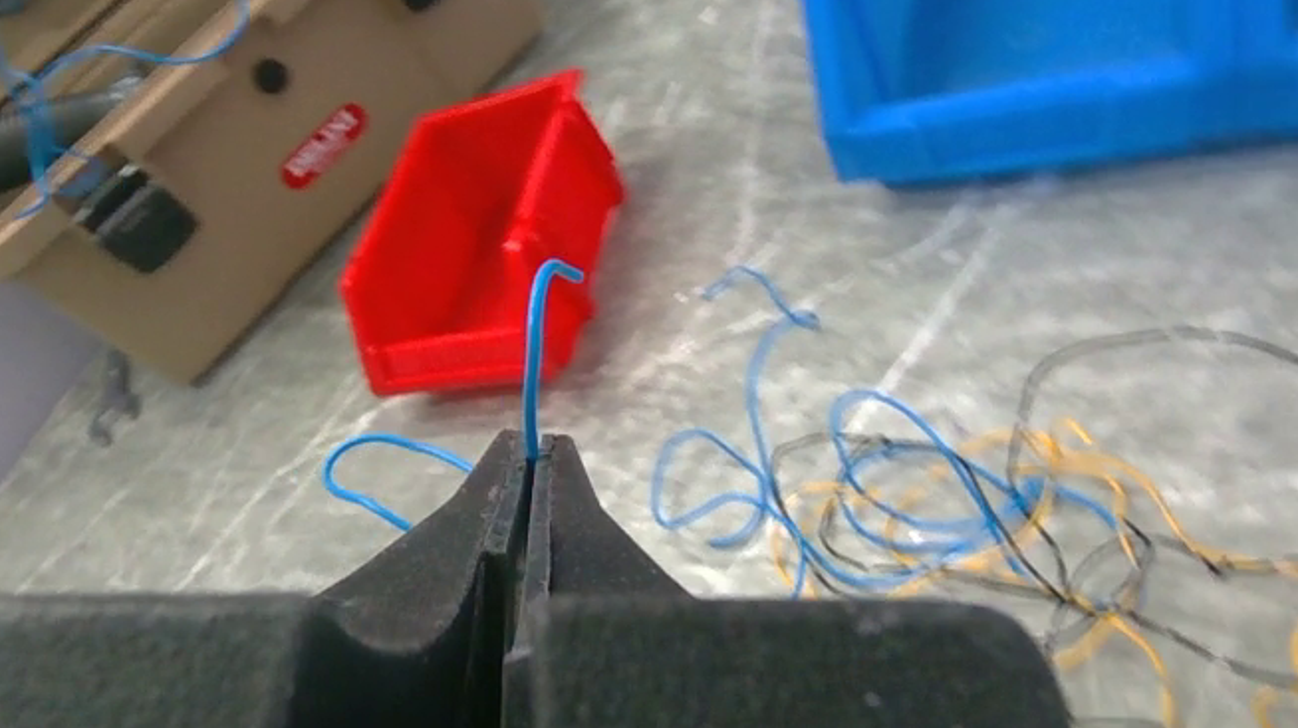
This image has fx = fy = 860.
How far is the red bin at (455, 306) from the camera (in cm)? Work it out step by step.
Real size ≈ 16.7 cm
Edge pixels: (339, 287), (616, 208)
Size in the image = √((616 - 339)² + (287 - 208)²) = 288 px
Depth = focal length · real size / size in the image = 860 · 16.7 / 288 = 49.9 cm
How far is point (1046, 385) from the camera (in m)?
0.33
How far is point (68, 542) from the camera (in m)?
0.60
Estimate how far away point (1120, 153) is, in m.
0.35
